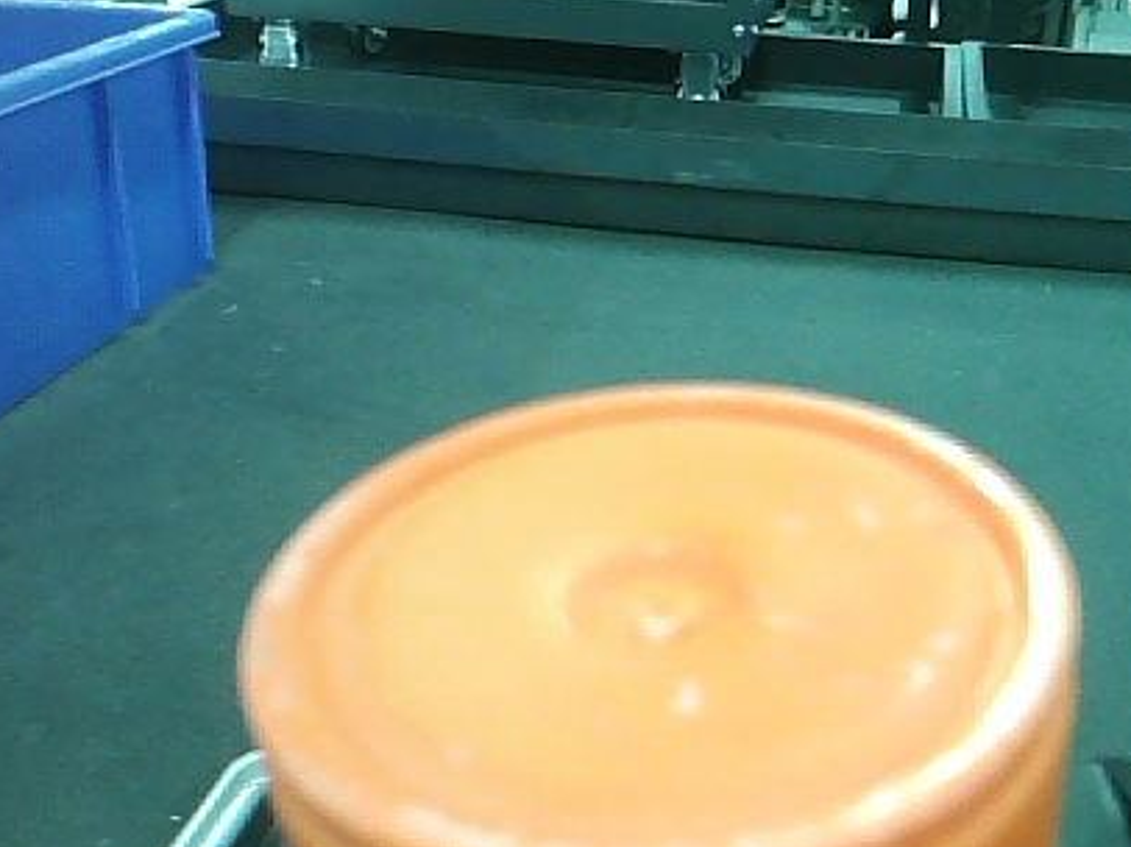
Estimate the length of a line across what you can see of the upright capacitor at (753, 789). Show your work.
Physical size ≈ 4.2 cm
Endpoints: (274, 789), (1062, 789)
Size in pixels = 1062 − 274 = 788 px
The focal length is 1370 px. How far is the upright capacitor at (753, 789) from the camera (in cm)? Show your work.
Distance from the camera = focal length × physical size / size in pixels = 1370 × 4.2 / 788 = 7.3 cm
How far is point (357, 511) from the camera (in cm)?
9.0
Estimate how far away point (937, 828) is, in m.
0.067
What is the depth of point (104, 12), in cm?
81.3
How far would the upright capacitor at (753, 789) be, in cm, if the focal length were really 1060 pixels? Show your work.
Distance from the camera = focal length × physical size / size in pixels = 1060 × 4.2 / 788 = 5.6 cm
